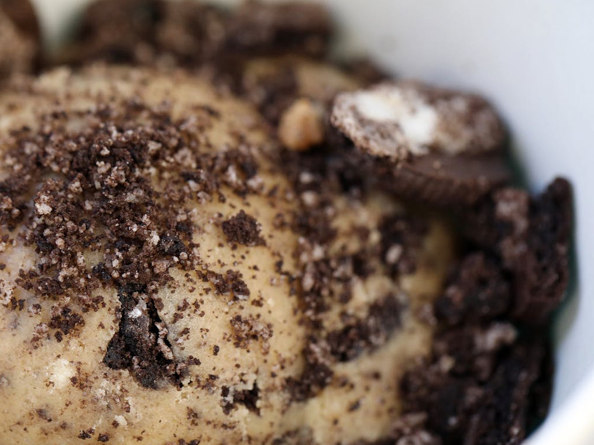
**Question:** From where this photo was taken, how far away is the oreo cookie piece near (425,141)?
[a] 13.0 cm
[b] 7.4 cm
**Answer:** [a]

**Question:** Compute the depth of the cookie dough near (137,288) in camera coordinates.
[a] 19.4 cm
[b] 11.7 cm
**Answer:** [b]

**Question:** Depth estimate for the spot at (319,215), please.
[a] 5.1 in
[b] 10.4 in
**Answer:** [a]

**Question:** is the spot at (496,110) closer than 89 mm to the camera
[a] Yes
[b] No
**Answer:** [b]

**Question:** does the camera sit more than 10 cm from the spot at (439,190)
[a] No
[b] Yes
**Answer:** [b]

